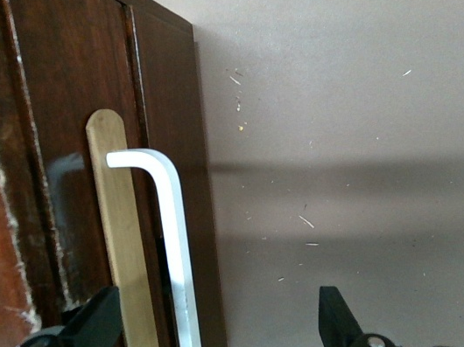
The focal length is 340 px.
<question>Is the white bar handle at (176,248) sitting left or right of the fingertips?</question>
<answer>Easy: left.</answer>
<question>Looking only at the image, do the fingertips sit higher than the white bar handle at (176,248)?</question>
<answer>No.</answer>
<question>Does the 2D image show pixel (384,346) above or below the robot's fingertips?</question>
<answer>Pixel (384,346) appears below the robot's fingertips in the 2D image.</answer>
